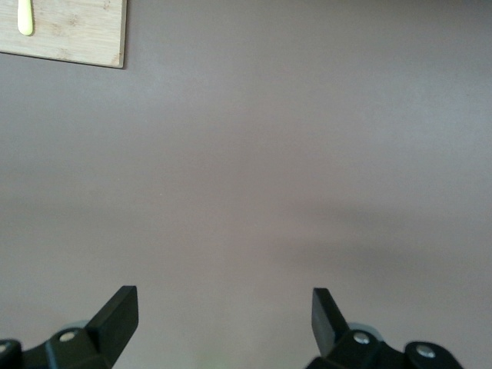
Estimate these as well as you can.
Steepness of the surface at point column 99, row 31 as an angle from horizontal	1 deg
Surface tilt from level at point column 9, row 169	0 deg
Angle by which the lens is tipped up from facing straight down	11 deg
